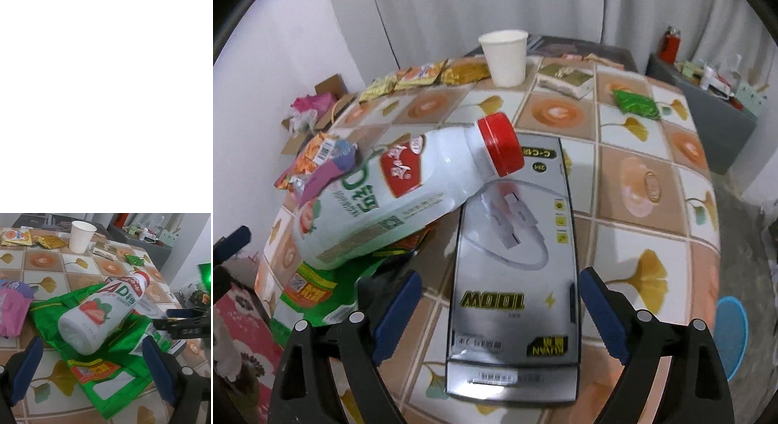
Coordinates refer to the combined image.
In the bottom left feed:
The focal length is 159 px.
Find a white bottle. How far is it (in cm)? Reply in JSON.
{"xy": [98, 316], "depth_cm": 19.7}
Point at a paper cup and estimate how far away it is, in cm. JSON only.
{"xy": [81, 238], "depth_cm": 42.4}
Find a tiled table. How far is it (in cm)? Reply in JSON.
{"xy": [44, 259], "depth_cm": 38.5}
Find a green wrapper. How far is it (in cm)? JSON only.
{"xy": [116, 357], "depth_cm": 20.7}
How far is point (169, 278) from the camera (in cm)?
145.9
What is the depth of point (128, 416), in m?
0.172
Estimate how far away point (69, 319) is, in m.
0.189
